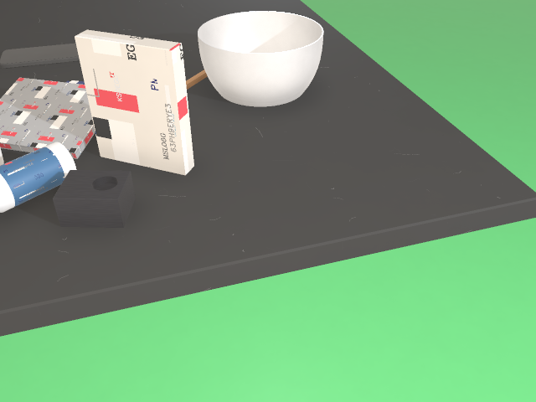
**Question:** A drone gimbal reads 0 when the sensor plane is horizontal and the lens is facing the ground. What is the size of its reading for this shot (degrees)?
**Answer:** 54

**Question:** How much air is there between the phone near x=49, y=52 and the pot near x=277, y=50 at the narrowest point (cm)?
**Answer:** 23

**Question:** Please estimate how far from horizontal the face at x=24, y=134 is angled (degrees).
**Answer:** 13

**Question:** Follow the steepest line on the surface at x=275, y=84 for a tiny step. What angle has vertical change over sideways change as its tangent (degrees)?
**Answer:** 76

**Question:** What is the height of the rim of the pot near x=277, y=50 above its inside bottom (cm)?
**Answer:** 8

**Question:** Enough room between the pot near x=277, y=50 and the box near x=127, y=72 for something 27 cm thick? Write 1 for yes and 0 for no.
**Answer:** 0

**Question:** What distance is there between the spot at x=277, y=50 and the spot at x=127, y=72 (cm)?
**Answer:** 35

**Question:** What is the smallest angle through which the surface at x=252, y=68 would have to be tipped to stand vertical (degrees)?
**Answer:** 4

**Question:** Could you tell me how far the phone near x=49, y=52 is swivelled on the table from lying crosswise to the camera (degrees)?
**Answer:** 15

